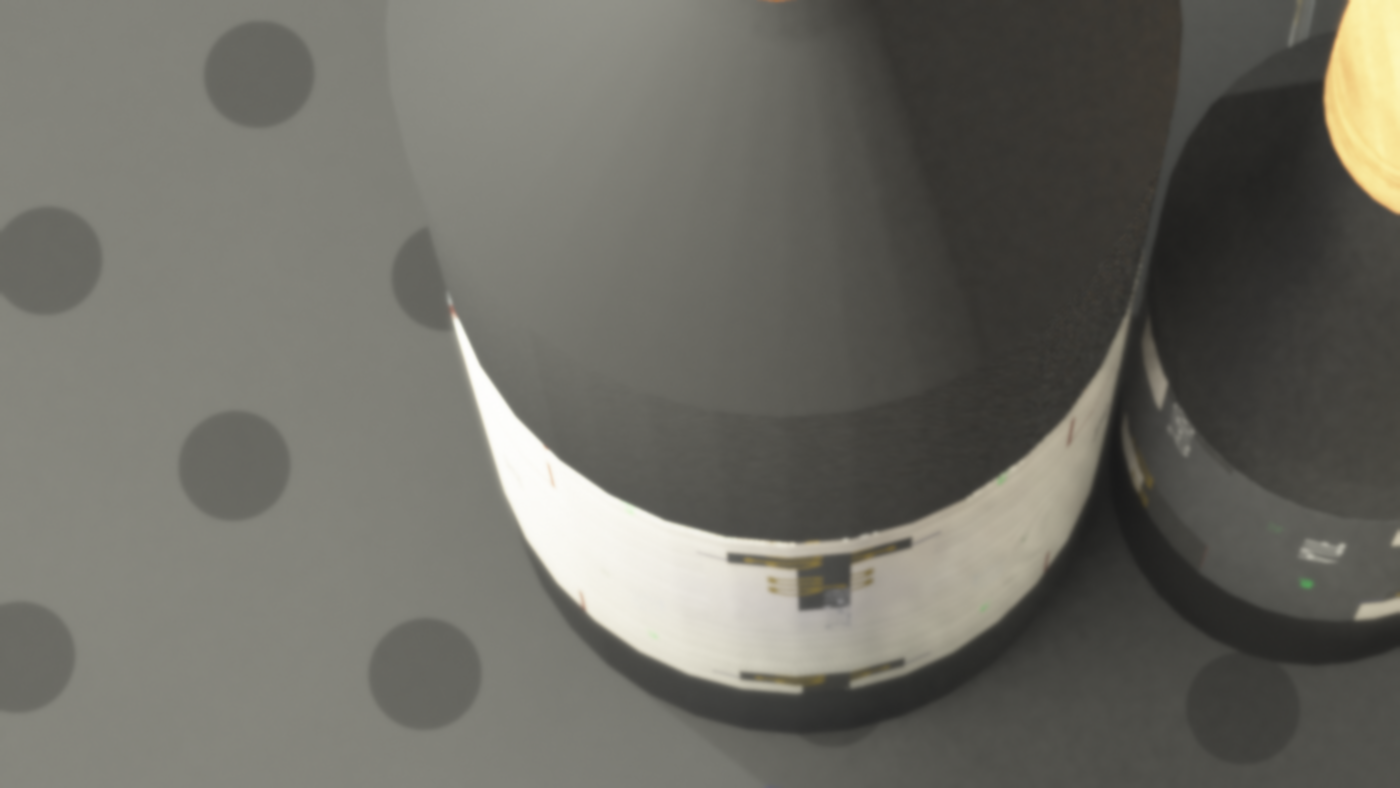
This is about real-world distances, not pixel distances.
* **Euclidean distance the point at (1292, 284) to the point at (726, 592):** 9.1 cm.
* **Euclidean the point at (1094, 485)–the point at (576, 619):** 8.1 cm.
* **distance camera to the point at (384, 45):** 89.0 cm.
